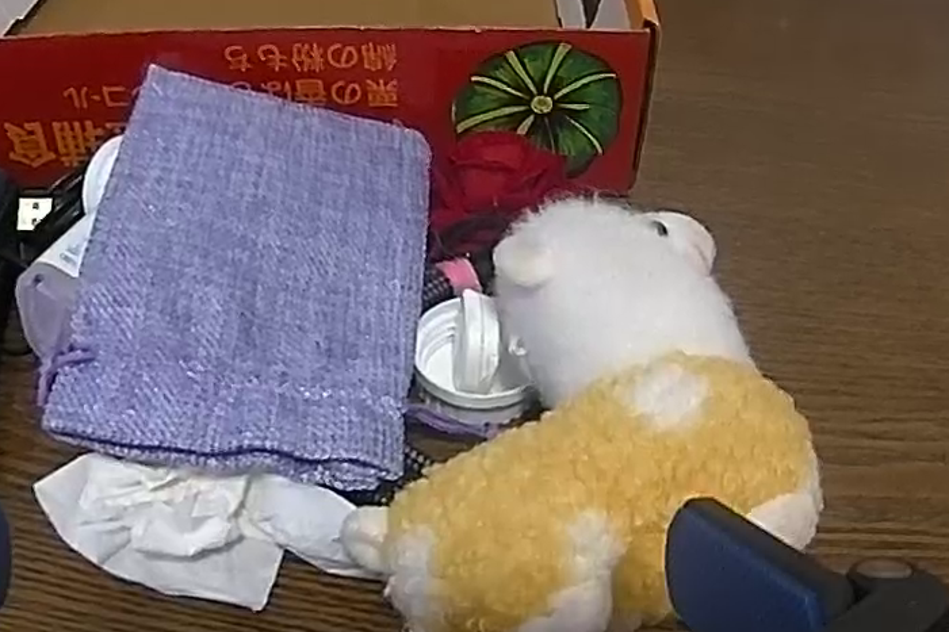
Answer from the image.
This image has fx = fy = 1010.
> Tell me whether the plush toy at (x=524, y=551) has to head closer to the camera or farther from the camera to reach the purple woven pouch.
farther
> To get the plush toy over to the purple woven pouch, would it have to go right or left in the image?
left
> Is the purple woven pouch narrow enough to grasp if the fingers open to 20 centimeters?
yes
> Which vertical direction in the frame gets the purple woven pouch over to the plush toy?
down
